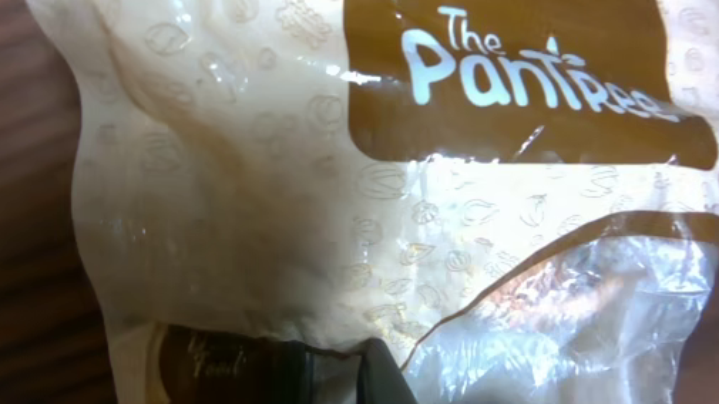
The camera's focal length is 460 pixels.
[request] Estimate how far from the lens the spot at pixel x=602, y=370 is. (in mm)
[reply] It's roughly 112 millimetres from the lens.
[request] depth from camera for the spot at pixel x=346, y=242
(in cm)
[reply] The camera is 9 centimetres from the spot at pixel x=346, y=242.
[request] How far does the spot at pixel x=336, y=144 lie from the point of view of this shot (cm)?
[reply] 9 centimetres from the camera.
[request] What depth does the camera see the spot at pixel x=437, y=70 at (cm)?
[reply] About 9 centimetres from the camera.
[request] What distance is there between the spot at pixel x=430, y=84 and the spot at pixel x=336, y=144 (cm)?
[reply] ~2 centimetres
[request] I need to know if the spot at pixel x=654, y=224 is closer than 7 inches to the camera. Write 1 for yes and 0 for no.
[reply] 1
